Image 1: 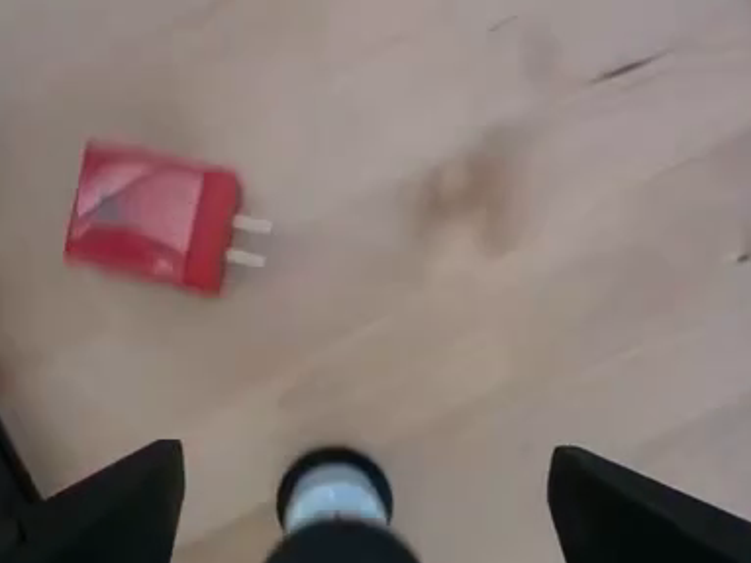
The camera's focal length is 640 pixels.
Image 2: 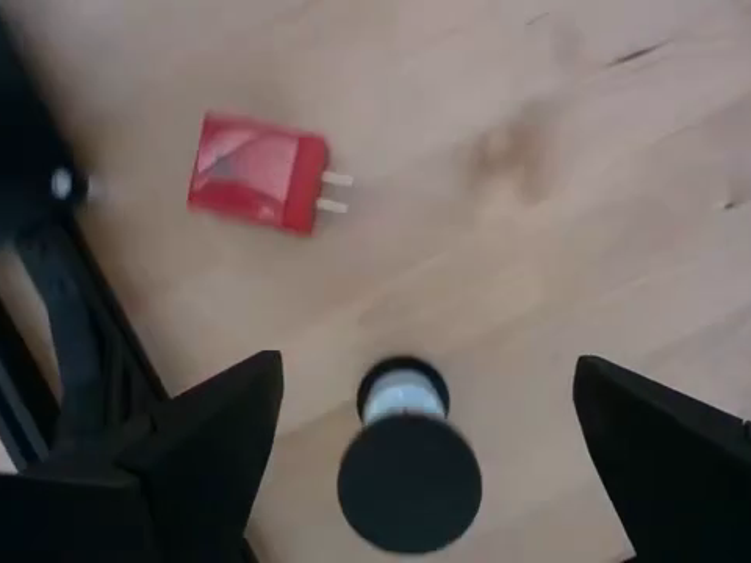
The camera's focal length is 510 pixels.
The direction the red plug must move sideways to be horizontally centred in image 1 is right.
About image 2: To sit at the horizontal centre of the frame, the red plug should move right.
